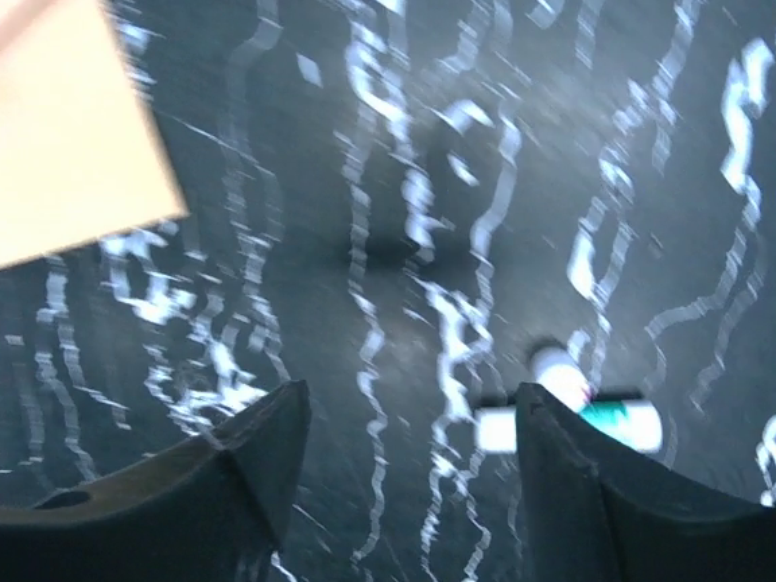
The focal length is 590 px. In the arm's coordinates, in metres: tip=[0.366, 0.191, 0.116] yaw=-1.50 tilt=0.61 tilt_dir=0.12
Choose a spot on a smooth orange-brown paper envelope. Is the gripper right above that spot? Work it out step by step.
Smooth orange-brown paper envelope: pixel (19, 169)
Spot straight below the gripper: (425, 303)
Gap right in the image ≈ -0.162 m
Gap up in the image ≈ 0.058 m
Image right, in the arm's axes = (cos(yaw), sin(yaw)) = (cos(-1.50), sin(-1.50)) = (0.071, -0.997)
Image up, in the arm's axes = (-sin(yaw), cos(yaw)) = (0.997, 0.071)
Move = gap right · image right + gap up · image up = -0.162 · (0.071, -0.997) + 0.058 · (0.997, 0.071) = (0.046, 0.166) m
Goal = tip + move = (0.366, 0.191) + (0.046, 0.166) = (0.412, 0.357) m
Length of the move = √(0.046² + 0.166²) = 0.172 m
Lined up (within 0.02 m)? 0.172 ≥ 0.02, so no
